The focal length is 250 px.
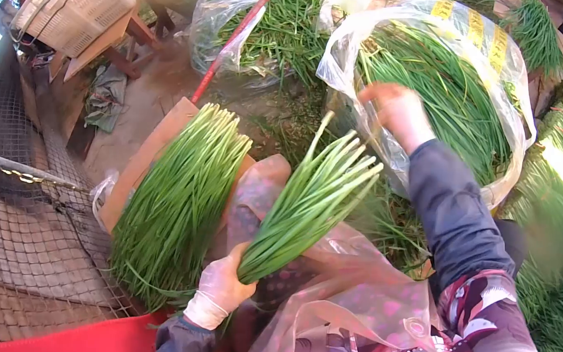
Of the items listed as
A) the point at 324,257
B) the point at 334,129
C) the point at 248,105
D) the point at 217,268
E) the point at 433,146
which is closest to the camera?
the point at 433,146

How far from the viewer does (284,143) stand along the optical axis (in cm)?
86.4

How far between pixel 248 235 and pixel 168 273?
0.284 m

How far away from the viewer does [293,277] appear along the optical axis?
16.06 inches

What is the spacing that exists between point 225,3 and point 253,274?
72.3cm

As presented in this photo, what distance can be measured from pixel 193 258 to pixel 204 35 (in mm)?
609

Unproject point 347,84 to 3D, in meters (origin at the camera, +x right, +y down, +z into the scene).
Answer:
(0.140, -0.205, 0.523)

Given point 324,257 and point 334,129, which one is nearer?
point 324,257

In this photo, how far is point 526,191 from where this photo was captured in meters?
0.539

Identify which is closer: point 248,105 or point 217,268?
point 217,268

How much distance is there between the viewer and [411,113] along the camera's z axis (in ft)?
1.024

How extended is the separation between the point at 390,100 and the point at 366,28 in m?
0.326

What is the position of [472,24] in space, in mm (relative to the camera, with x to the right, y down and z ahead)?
(639, -564, 579)

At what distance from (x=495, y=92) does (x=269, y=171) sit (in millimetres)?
639

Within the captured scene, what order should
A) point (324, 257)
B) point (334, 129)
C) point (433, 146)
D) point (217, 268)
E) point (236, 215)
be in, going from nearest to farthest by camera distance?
point (433, 146), point (217, 268), point (324, 257), point (236, 215), point (334, 129)

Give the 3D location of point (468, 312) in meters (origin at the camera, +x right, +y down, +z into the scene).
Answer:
(0.192, 0.141, 0.181)

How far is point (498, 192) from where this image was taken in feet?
1.456

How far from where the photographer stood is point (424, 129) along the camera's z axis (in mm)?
307

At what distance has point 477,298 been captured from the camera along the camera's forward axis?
182 millimetres

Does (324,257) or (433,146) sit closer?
(433,146)

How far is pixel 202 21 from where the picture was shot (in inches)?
25.28

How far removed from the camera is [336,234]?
50.3 cm

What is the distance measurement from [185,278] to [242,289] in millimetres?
288
